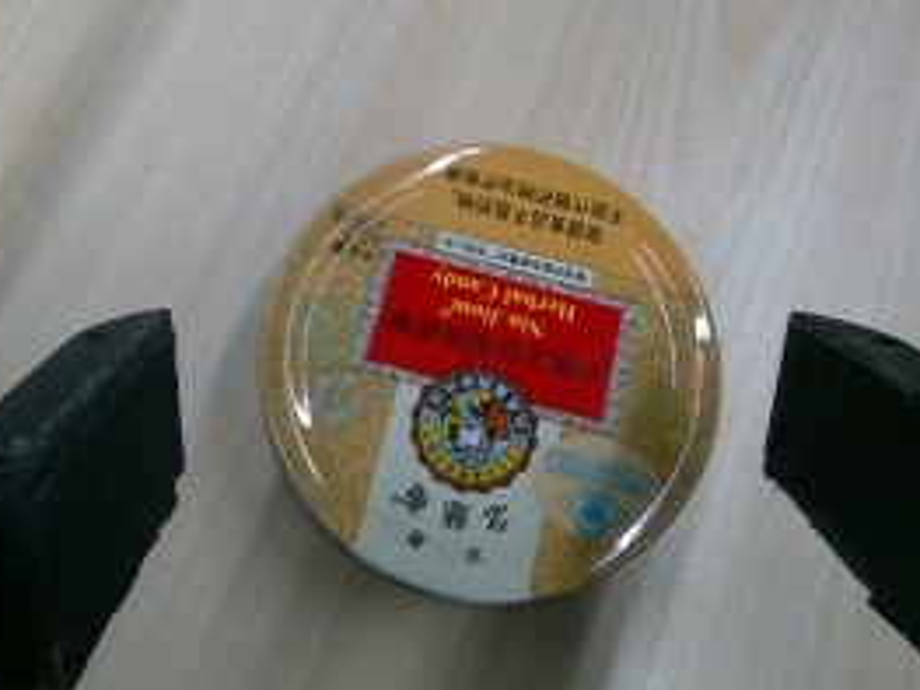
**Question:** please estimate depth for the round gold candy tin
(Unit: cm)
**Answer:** 11.5 cm

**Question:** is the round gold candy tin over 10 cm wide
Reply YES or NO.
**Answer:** NO

